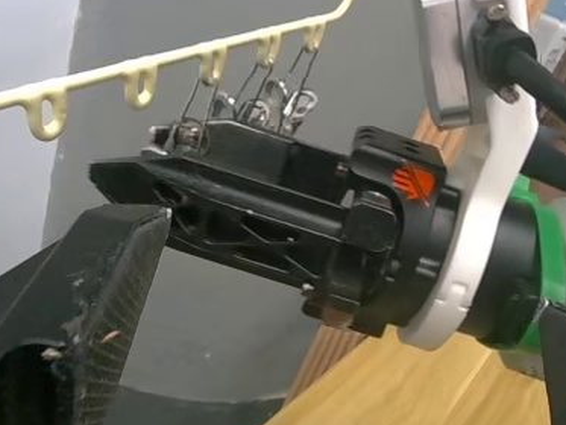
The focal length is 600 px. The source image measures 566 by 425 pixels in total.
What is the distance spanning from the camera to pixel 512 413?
0.451m

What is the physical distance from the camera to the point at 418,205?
15.2cm

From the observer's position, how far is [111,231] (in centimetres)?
8.0

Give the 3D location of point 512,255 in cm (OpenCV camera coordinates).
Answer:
(6.2, 1.2, 15.7)

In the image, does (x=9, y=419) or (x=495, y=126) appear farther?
(x=495, y=126)

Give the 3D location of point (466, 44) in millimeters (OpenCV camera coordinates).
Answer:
(43, -39, 139)

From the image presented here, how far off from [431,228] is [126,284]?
0.318ft

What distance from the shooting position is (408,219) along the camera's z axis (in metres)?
0.151

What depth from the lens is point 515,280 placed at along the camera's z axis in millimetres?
157

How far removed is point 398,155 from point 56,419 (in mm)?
119

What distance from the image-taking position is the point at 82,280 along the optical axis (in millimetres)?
71

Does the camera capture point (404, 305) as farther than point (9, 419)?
Yes

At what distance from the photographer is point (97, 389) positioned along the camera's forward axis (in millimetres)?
69

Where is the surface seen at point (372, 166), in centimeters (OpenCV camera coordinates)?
(2.4, -1.2, 15.8)

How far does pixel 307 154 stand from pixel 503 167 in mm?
52

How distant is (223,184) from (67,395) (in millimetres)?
91

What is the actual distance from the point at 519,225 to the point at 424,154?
33 millimetres

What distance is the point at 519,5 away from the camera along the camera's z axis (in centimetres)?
13.5

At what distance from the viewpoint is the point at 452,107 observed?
147mm
